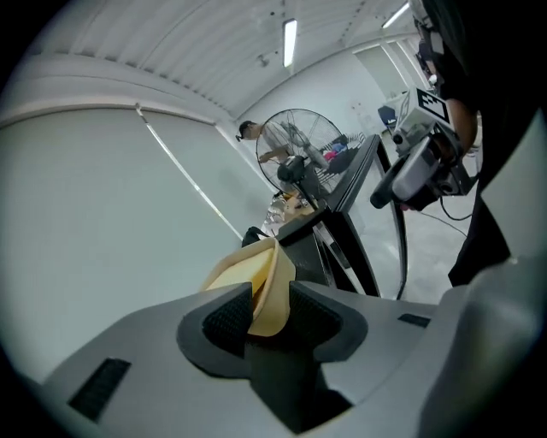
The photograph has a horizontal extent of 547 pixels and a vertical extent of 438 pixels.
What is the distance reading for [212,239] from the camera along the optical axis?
0.896m

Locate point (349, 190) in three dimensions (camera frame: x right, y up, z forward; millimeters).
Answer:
(148, 55, 219)

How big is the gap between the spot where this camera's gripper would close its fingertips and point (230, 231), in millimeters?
1068

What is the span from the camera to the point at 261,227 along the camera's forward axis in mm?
1631

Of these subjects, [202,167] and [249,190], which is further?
[249,190]

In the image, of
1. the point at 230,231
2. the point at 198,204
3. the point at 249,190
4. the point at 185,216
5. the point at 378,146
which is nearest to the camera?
the point at 378,146

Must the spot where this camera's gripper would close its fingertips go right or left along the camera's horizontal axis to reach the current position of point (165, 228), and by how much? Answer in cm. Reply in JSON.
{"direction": "left", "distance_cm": 60.9}

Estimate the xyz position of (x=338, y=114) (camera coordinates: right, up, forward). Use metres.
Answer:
(1.598, 2.498, 2.354)

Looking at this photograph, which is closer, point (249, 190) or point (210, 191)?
point (210, 191)

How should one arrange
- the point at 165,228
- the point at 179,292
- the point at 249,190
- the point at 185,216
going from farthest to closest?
the point at 249,190, the point at 185,216, the point at 165,228, the point at 179,292

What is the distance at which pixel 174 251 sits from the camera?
606 mm

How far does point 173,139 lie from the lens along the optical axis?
0.978 m

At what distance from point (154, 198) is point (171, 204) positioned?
0.118 m

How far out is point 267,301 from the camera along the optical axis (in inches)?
3.98

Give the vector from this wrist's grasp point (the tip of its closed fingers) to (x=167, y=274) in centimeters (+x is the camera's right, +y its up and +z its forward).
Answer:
(-51.8, -22.0, 40.2)

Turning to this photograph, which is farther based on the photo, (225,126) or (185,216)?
(225,126)

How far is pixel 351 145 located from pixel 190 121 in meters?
3.092

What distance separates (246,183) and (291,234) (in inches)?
72.47

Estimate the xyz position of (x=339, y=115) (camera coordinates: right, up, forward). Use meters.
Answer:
(1.640, 2.479, 2.353)

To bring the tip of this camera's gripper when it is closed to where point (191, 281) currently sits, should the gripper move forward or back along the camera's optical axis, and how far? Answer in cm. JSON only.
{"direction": "forward", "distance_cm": 49.0}

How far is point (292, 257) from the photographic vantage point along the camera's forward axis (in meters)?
0.189

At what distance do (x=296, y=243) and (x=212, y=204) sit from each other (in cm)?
104.0

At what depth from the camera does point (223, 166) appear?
62.60 inches

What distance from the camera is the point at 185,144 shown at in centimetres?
112.4

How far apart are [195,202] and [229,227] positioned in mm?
365

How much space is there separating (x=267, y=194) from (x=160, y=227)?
199.9cm

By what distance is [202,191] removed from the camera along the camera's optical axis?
104.4 centimetres
